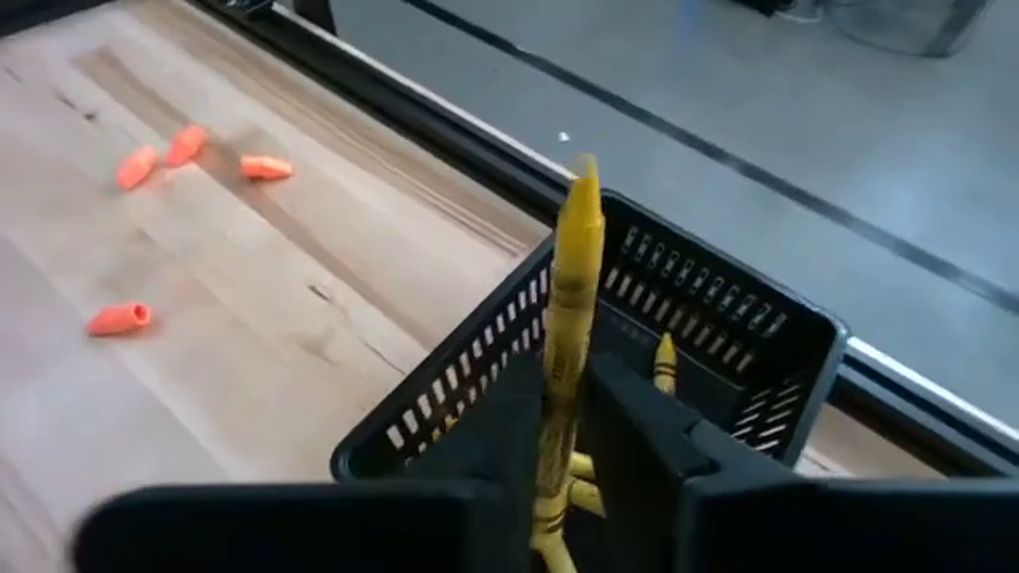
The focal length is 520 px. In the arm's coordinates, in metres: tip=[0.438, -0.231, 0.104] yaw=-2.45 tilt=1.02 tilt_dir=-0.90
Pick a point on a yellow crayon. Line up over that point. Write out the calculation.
Yellow crayon: pixel (666, 350)
Spot straight below the gripper: (569, 373)
Gap right in the image: about 0.060 m
Gap up in the image: about 0.069 m
Image right, in the arm's axes = (cos(yaw), sin(yaw)) = (cos(-2.45), sin(-2.45)) = (-0.770, -0.638)
Image up, in the arm's axes = (-sin(yaw), cos(yaw)) = (0.638, -0.770)
Move = gap right * image right + gap up * image up = 0.060 * (-0.770, -0.638) + 0.069 * (0.638, -0.770) = (-0.002, -0.091) m
Target = tip + move = (0.438, -0.231) + (-0.002, -0.091) = (0.436, -0.322) m
Distance to move = sqrt((-0.002)^2 + (-0.091)^2) = 0.091 m
Lined up before moving (within 0.02 m)? 0.091 >= 0.02, so no
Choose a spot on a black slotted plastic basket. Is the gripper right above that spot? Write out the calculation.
Black slotted plastic basket: pixel (758, 341)
Spot straight below the gripper: (569, 373)
Gap right in the image: about 0.090 m
Gap up in the image: about 0.060 m
Image right, in the arm's axes = (cos(yaw), sin(yaw)) = (cos(-2.45), sin(-2.45)) = (-0.770, -0.638)
Image up, in the arm's axes = (-sin(yaw), cos(yaw)) = (0.638, -0.770)
Move = gap right * image right + gap up * image up = 0.090 * (-0.770, -0.638) + 0.060 * (0.638, -0.770) = (-0.031, -0.104) m
Target = tip + move = (0.438, -0.231) + (-0.031, -0.104) = (0.407, -0.335) m
Distance to move = sqrt((-0.031)^2 + (-0.104)^2) = 0.109 m
Lined up (within 0.02 m)? 0.109 >= 0.02, so no
